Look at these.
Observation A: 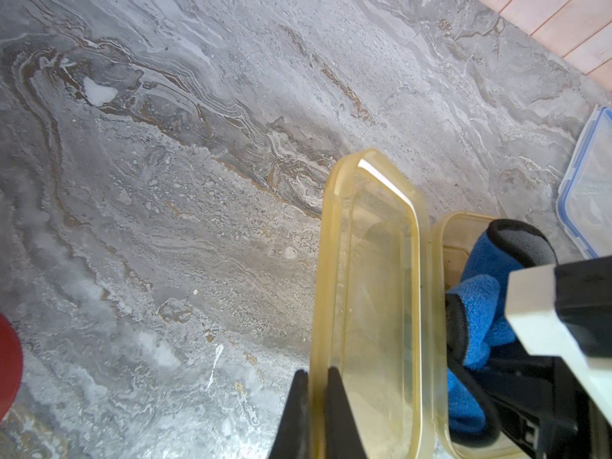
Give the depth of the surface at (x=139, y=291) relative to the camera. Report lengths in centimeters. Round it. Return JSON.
{"result_cm": 19}
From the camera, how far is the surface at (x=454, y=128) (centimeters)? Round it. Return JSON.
{"result_cm": 29}
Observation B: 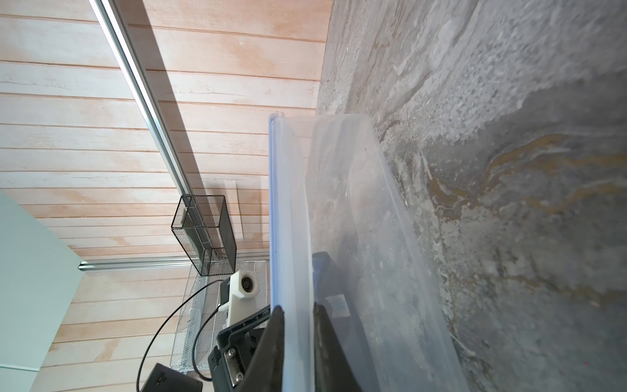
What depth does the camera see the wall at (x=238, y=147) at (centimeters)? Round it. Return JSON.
{"result_cm": 63}
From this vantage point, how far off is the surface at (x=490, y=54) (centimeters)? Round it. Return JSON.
{"result_cm": 11}
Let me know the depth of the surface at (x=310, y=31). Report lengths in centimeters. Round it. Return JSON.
{"result_cm": 43}
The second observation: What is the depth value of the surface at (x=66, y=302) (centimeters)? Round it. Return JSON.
{"result_cm": 90}
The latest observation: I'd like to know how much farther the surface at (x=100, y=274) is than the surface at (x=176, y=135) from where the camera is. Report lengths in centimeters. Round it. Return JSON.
{"result_cm": 39}
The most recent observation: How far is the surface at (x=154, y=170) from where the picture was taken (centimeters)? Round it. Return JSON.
{"result_cm": 67}
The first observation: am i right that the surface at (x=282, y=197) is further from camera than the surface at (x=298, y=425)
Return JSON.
{"result": true}
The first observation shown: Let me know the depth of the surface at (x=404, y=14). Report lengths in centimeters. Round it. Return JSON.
{"result_cm": 30}
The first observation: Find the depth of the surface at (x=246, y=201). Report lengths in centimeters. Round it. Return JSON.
{"result_cm": 22}
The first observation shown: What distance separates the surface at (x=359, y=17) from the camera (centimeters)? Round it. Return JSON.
{"result_cm": 28}
